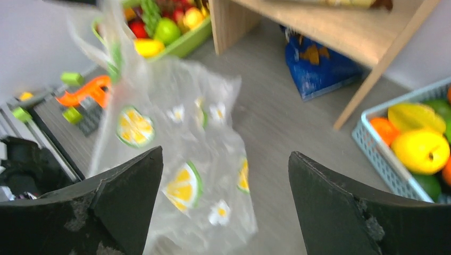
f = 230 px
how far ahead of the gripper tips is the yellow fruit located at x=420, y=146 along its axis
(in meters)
0.142
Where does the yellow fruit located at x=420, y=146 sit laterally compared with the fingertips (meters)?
0.333 to the right
